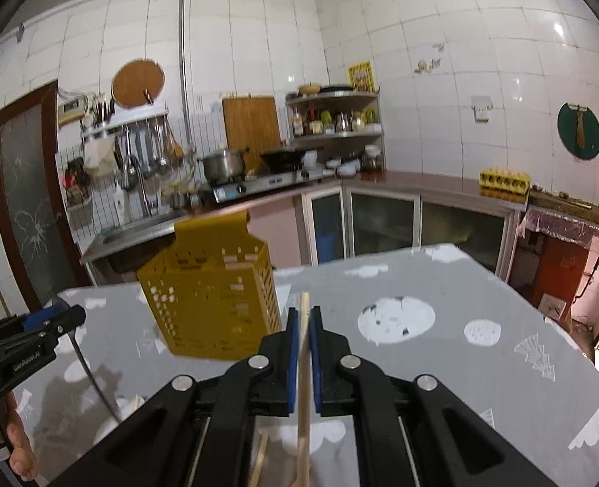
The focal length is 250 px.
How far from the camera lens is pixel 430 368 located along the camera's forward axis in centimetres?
22.3

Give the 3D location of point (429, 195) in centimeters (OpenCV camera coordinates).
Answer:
(63.3, -23.7, 108.0)

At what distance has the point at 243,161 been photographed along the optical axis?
132.6cm

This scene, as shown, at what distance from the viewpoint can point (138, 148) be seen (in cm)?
121.2

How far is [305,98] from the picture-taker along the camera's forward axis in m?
1.664

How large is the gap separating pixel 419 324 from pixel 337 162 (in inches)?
73.15

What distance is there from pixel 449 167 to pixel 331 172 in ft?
2.851

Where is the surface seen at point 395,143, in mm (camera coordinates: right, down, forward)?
(741, -780, 1712)

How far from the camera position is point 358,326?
0.311m

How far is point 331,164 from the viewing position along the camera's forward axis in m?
1.969

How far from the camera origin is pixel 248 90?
158.3 centimetres

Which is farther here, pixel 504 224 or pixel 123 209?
pixel 123 209

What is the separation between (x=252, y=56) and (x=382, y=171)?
1377 millimetres

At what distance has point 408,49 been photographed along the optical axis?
1.274 m

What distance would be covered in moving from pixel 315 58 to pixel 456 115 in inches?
53.72

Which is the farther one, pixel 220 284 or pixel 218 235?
pixel 218 235

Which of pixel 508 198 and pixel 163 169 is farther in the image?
pixel 163 169
